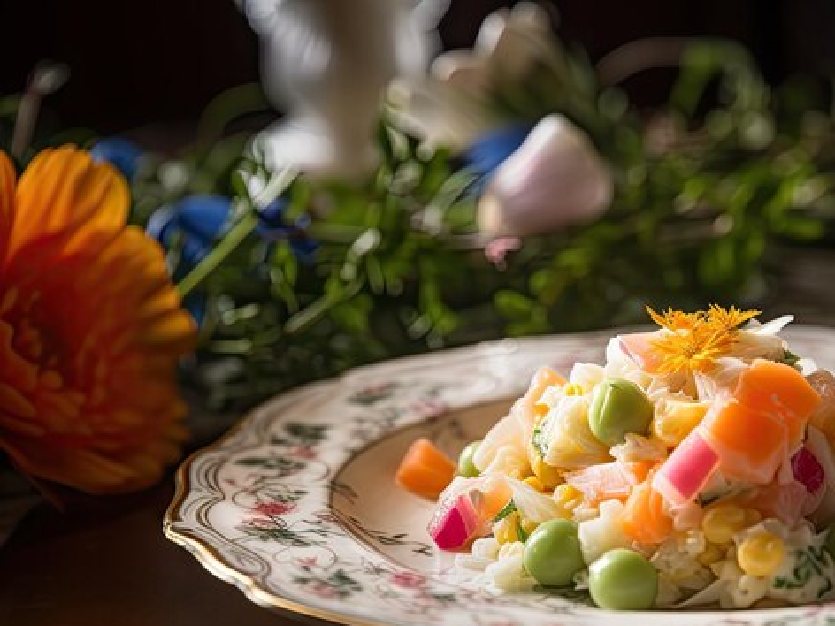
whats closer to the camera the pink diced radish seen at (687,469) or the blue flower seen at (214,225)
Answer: Going with the pink diced radish.
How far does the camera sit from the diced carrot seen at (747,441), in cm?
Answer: Estimated at 41.7 centimetres.
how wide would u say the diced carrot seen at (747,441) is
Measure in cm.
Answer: The diced carrot seen at (747,441): about 1.5 centimetres.
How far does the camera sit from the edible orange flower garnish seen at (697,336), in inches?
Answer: Roughly 17.4 inches from the viewpoint.
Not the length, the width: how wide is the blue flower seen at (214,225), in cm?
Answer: Somewhere near 3.7 centimetres.
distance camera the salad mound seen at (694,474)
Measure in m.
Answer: The salad mound seen at (694,474) sits about 0.419 metres away.
